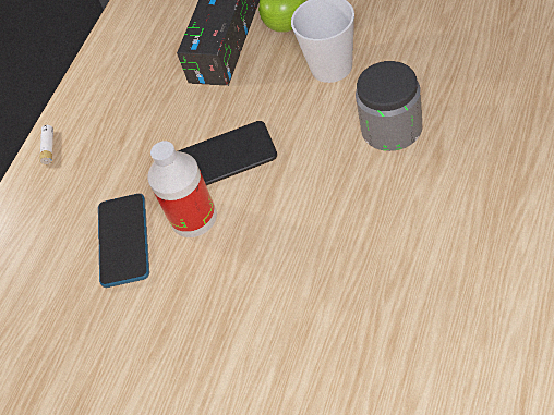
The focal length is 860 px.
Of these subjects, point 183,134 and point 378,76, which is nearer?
point 378,76

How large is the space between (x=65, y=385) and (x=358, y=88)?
53.2cm

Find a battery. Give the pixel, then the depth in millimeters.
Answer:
(46,145), 1284 millimeters

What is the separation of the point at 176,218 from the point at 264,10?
38.2cm

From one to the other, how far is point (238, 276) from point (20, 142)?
5.452 ft

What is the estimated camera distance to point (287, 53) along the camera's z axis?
132.3 centimetres

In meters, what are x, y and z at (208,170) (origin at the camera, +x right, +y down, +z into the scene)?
(-0.096, -0.052, 1.210)

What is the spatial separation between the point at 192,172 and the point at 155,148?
57 mm

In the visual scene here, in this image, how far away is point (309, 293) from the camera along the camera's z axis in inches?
42.46

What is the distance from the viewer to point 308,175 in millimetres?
1183

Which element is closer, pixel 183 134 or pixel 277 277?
pixel 277 277

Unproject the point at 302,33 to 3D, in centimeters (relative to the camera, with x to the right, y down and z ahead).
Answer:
(3.7, -25.3, 125.2)

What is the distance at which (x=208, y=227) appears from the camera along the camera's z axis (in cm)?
115.8

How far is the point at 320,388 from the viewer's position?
1.004 m

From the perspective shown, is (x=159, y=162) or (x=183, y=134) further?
(x=183, y=134)

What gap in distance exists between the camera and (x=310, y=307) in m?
1.067

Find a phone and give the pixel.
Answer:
[232,151]

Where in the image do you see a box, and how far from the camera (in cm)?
(219, 24), 128.9 cm

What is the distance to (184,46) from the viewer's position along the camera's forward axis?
127.7cm

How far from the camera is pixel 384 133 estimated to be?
1.145 m
